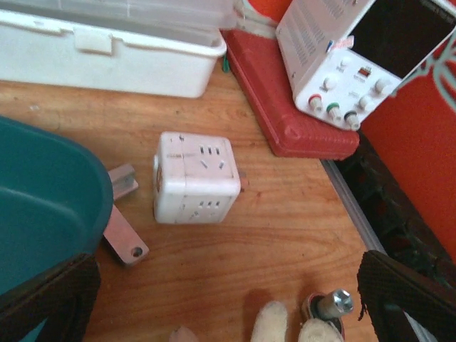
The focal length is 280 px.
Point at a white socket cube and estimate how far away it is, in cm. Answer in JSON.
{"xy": [194, 178], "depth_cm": 19.4}
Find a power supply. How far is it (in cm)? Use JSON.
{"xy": [342, 57], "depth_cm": 26.8}
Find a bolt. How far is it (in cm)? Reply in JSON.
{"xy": [333, 305], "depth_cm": 19.4}
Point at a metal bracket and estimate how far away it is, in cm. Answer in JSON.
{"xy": [121, 228], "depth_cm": 20.5}
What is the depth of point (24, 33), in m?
0.233
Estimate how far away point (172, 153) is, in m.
0.202
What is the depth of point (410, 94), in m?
0.337
